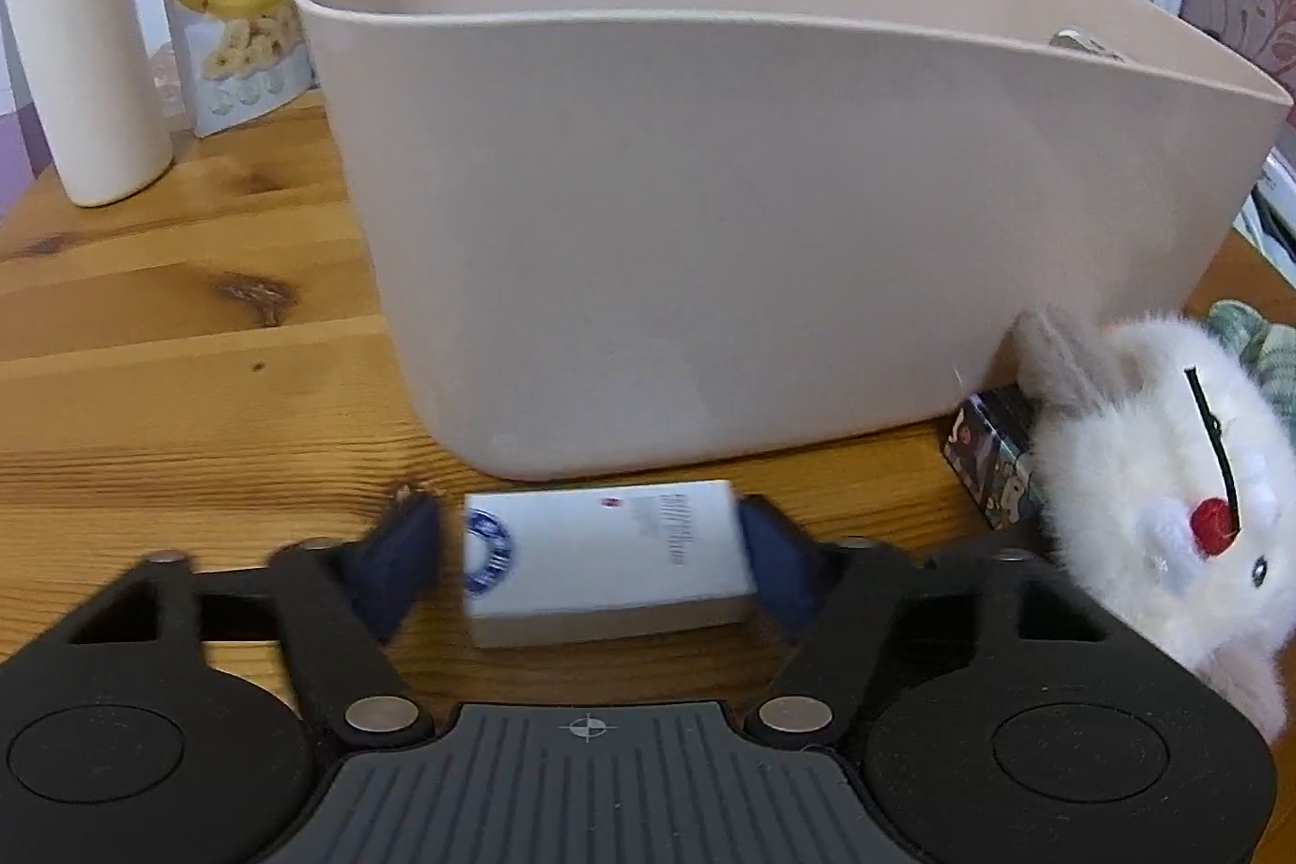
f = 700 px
The distance between the lens and the plush toy located at (x=1191, y=420) is nine centimetres.
Along its longest axis, the white box located at (x=616, y=559) measures six centimetres.
The range from the camera to the white box located at (x=616, y=559) is thirteen centimetres.
